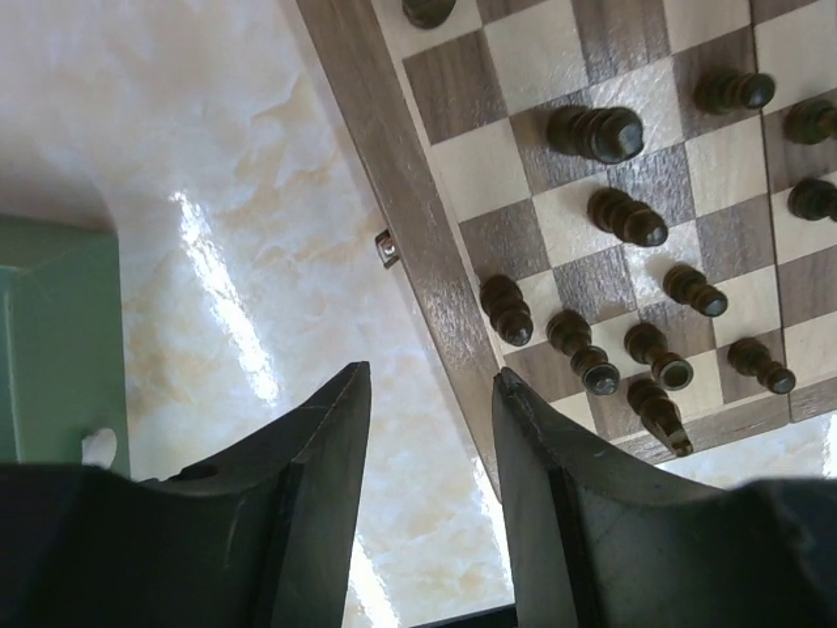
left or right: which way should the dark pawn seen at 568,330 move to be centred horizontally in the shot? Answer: left
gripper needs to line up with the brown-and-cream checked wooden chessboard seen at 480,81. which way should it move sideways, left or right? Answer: right
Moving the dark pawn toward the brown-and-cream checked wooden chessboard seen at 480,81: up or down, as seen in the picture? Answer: up
